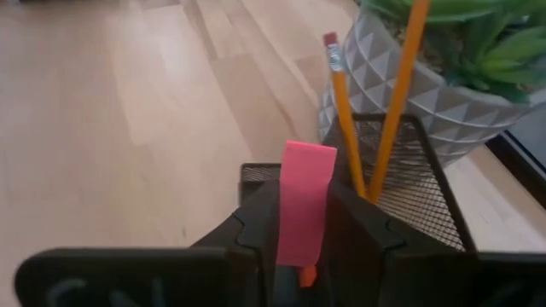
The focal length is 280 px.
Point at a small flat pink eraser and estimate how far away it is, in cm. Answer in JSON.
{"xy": [308, 170], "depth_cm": 11.0}
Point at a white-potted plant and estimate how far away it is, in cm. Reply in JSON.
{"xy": [435, 94], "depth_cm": 15.3}
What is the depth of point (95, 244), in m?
0.195
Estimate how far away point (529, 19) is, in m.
0.150
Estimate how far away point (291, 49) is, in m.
0.332
